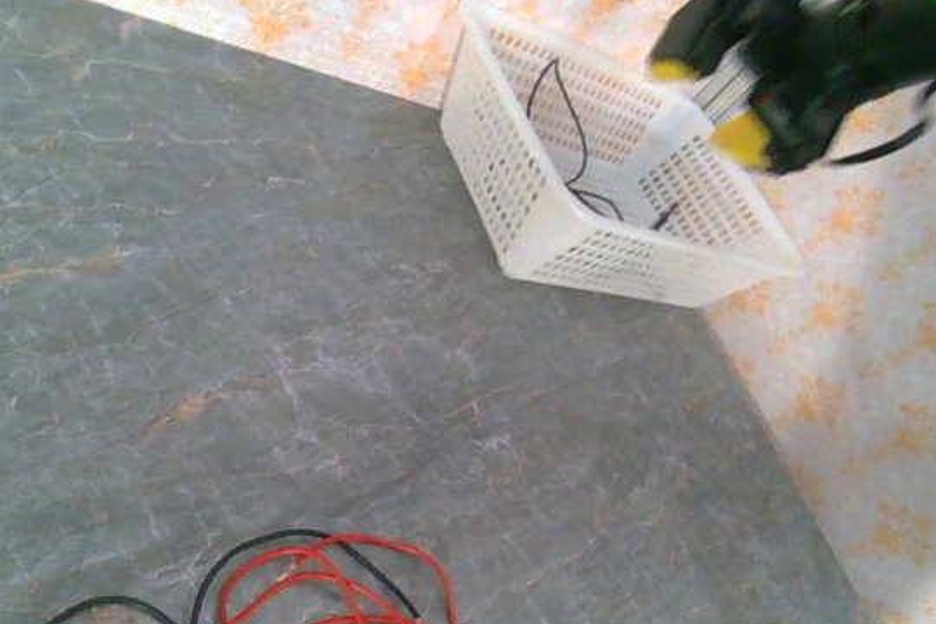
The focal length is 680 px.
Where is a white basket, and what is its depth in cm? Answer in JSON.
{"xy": [572, 248], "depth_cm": 52.3}
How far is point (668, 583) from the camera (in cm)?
47.8
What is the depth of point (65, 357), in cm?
33.8
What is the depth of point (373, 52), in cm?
59.7
